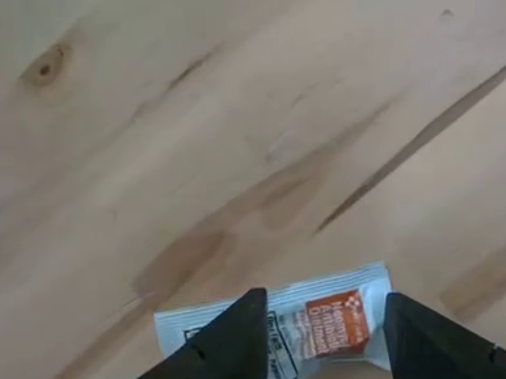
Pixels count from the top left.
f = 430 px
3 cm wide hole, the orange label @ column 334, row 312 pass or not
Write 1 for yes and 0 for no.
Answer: 1
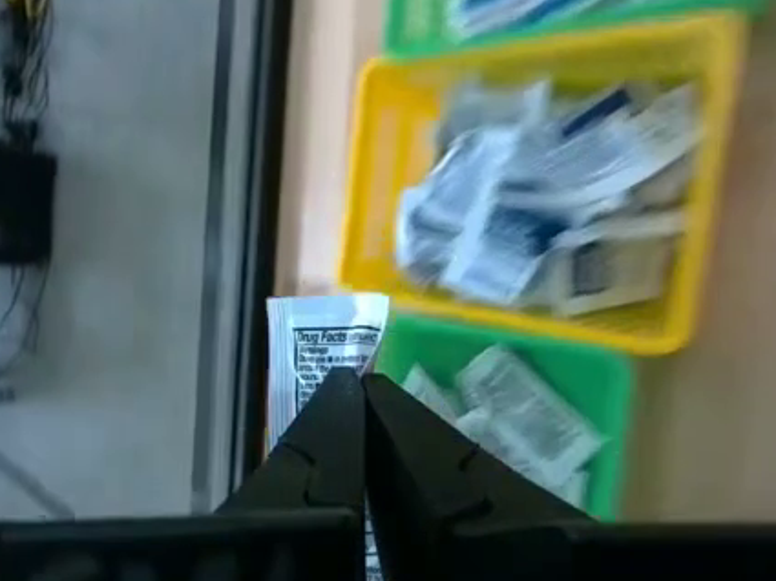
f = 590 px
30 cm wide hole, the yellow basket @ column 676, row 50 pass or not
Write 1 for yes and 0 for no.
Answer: 1
